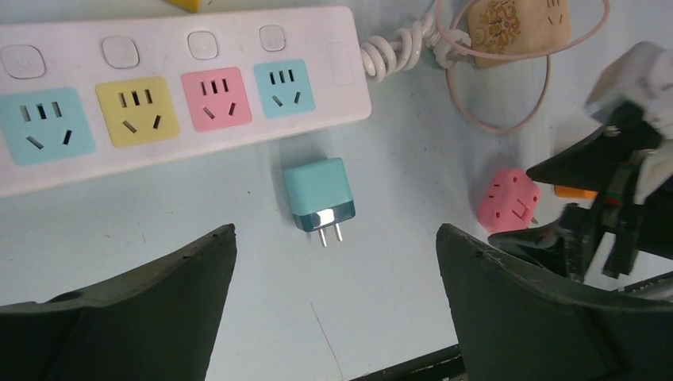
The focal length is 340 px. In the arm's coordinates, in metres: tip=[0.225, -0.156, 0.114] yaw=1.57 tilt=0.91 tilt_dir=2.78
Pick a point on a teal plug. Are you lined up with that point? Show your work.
Teal plug: at (320, 194)
Spot straight below the gripper: (275, 212)
Gap right in the picture: about 0.025 m
Gap up in the picture: about 0.013 m
Picture right, in the arm's axes = (cos(yaw), sin(yaw)) = (cos(1.57), sin(1.57)) = (0.001, 1.000)
Picture up, in the arm's axes = (-sin(yaw), cos(yaw)) = (-1.000, 0.001)
Move = gap right * picture right + gap up * picture up = 0.025 * (0.001, 1.000) + 0.013 * (-1.000, 0.001) = (-0.013, 0.025) m
Target = tip + move = (0.225, -0.156) + (-0.013, 0.025) = (0.212, -0.131) m
Length of the move = sqrt((-0.013)^2 + 0.025^2) = 0.028 m
Lined up (within 0.02 m)? 0.028 >= 0.02, so no
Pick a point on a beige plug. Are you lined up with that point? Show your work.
Beige plug: at (517, 24)
Spot straight below the gripper: (275, 212)
Gap right in the picture: about 0.183 m
Gap up in the picture: about 0.146 m
Picture right, in the arm's axes = (cos(yaw), sin(yaw)) = (cos(1.57), sin(1.57)) = (0.001, 1.000)
Picture up, in the arm's axes = (-sin(yaw), cos(yaw)) = (-1.000, 0.001)
Move = gap right * picture right + gap up * picture up = 0.183 * (0.001, 1.000) + 0.146 * (-1.000, 0.001) = (-0.146, 0.183) m
Target = tip + move = (0.225, -0.156) + (-0.146, 0.183) = (0.079, 0.027) m
Length of the move = sqrt((-0.146)^2 + 0.183^2) = 0.234 m
Lined up (within 0.02 m)? 0.234 >= 0.02, so no
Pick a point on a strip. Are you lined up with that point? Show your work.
Strip: at (182, 88)
Spot straight below the gripper: (275, 212)
Gap right in the picture: about -0.060 m
Gap up in the picture: about 0.076 m
Picture right, in the arm's axes = (cos(yaw), sin(yaw)) = (cos(1.57), sin(1.57)) = (0.001, 1.000)
Picture up, in the arm's axes = (-sin(yaw), cos(yaw)) = (-1.000, 0.001)
Move = gap right * picture right + gap up * picture up = -0.060 * (0.001, 1.000) + 0.076 * (-1.000, 0.001) = (-0.076, -0.060) m
Target = tip + move = (0.225, -0.156) + (-0.076, -0.060) = (0.149, -0.216) m
Length of the move = sqrt((-0.076)^2 + (-0.060)^2) = 0.097 m
Lined up (within 0.02 m)? 0.097 >= 0.02, so no
